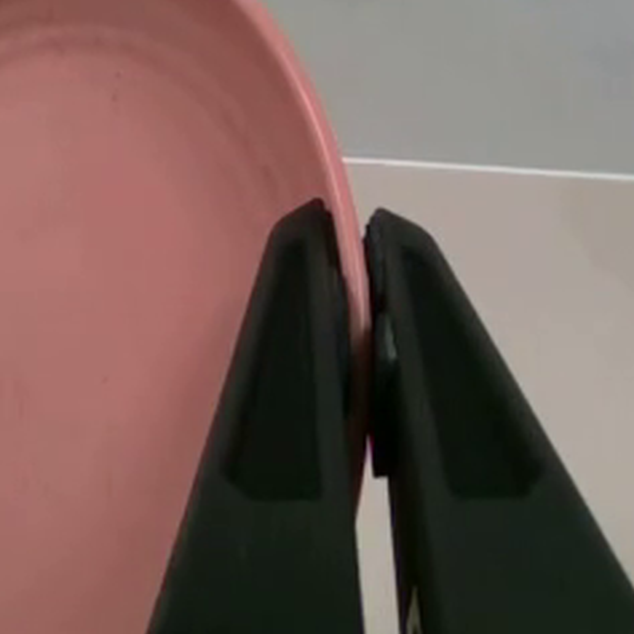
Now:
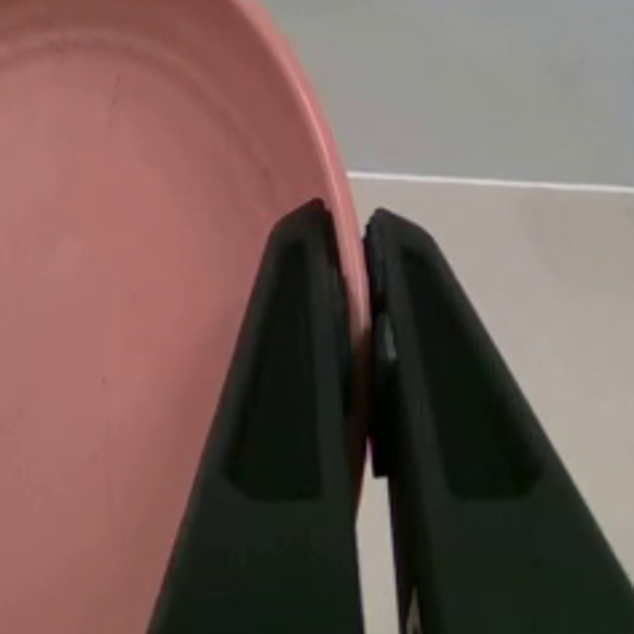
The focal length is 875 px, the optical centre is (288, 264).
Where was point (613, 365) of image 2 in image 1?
out of view
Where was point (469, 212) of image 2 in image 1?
[508, 202]
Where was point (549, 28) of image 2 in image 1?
[594, 12]
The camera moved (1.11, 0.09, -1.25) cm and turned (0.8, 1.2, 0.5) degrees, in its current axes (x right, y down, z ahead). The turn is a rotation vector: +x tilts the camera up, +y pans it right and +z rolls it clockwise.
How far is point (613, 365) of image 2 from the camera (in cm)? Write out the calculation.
In image 1: out of view, so can't triangulate
Depth: about 49.1 cm
